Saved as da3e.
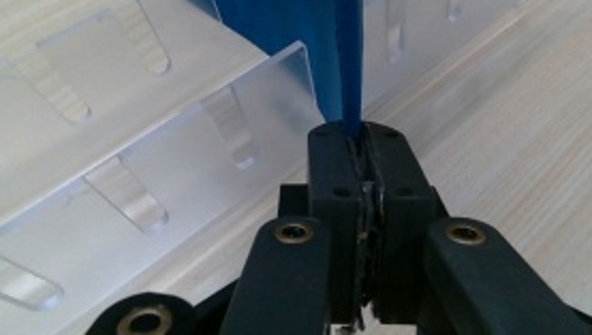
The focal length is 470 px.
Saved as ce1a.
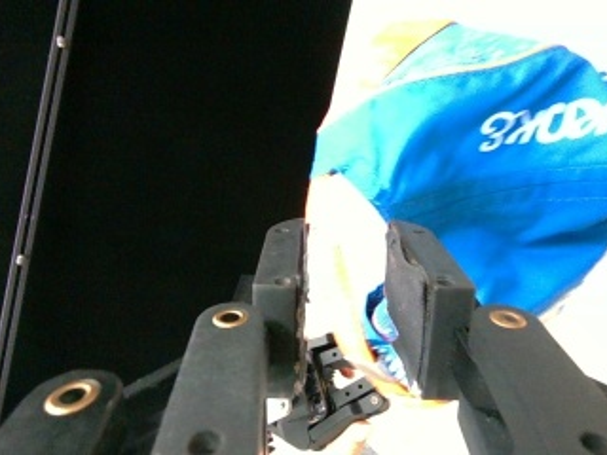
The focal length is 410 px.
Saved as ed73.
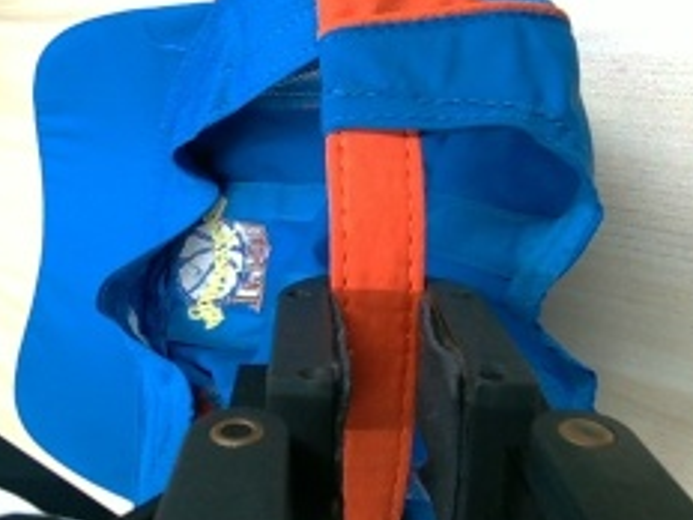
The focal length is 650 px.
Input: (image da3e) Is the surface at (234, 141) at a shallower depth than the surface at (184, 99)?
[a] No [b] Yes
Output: b
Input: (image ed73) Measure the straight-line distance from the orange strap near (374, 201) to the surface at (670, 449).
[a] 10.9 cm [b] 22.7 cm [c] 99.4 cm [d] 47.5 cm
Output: a
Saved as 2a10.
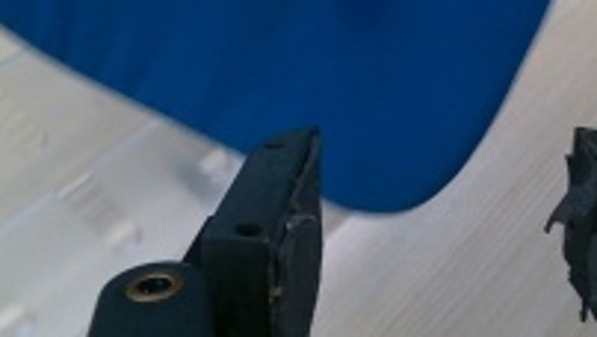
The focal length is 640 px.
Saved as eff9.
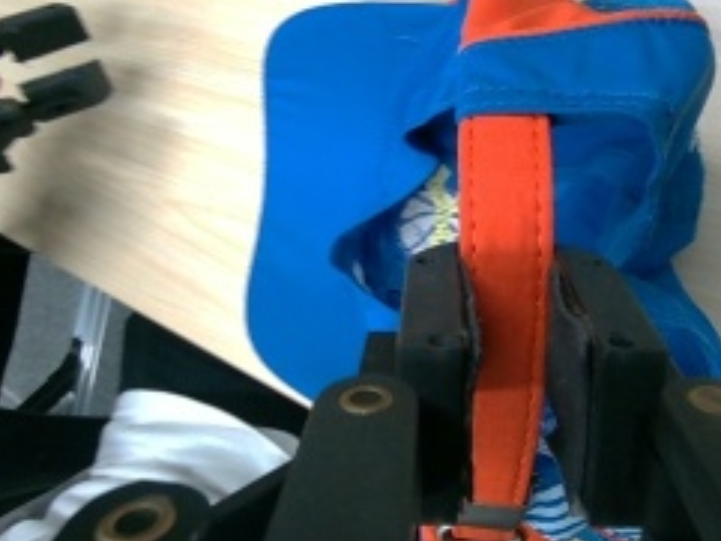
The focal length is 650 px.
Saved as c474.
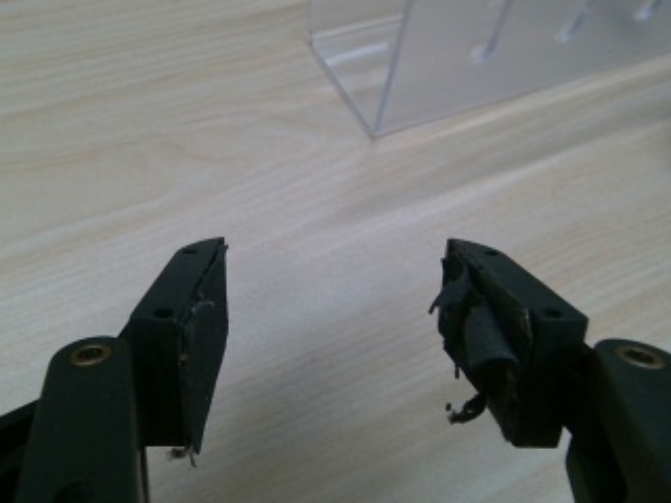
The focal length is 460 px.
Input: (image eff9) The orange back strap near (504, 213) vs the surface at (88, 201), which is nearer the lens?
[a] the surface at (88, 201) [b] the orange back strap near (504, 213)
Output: b
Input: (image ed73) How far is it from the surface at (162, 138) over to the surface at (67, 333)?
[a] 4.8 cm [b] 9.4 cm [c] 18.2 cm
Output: b
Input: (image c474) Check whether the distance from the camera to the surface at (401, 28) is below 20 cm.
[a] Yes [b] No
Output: a
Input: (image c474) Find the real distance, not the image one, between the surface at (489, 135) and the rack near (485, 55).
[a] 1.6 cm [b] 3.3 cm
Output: b
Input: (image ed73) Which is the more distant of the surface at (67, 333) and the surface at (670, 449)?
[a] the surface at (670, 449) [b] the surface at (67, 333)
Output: b
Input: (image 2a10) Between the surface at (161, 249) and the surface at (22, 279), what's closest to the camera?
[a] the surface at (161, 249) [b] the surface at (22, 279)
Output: b
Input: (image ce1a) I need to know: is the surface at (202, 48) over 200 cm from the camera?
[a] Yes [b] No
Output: b
